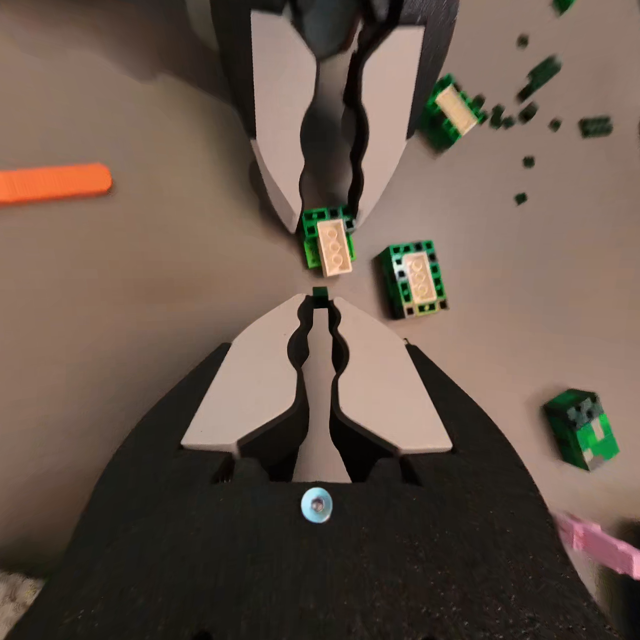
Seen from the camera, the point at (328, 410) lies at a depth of 17.2 cm.
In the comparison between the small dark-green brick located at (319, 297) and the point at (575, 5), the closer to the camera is the small dark-green brick located at (319, 297).
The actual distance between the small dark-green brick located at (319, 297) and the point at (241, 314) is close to 5.7 cm.
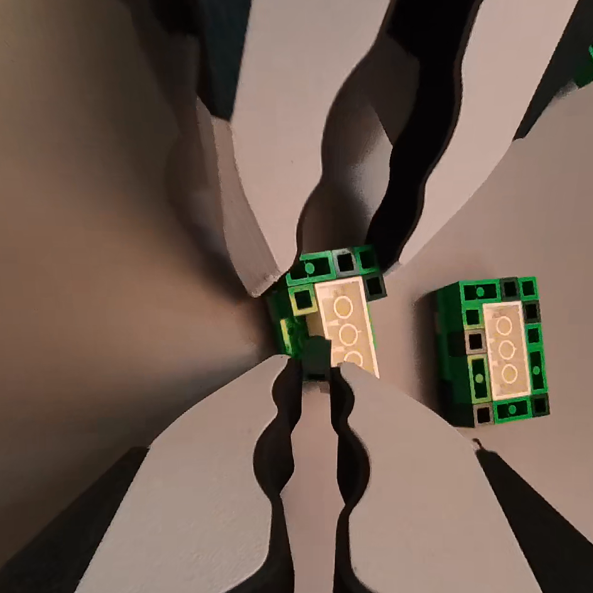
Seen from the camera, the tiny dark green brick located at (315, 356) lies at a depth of 13.6 cm.
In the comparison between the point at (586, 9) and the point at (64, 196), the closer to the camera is the point at (586, 9).
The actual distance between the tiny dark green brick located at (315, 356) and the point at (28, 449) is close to 8.1 cm.
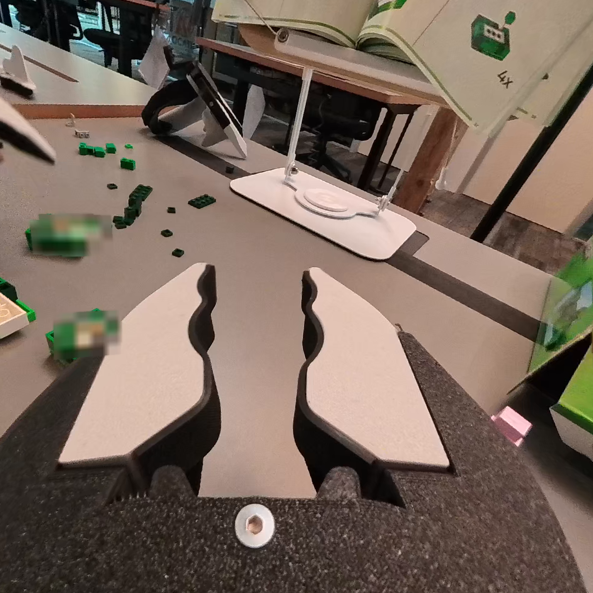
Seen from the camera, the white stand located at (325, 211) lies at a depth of 42.9 cm.
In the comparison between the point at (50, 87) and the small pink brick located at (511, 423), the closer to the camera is the small pink brick located at (511, 423).
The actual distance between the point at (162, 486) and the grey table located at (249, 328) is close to 18.5 cm.
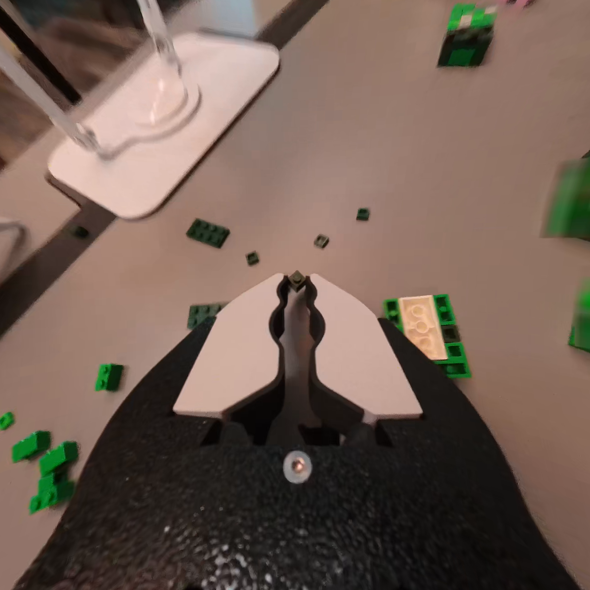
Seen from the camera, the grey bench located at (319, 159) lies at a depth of 19.5 cm.
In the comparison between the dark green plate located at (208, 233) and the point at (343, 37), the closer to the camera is the dark green plate located at (208, 233).
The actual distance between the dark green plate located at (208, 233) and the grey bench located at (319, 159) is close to 10.4 cm.
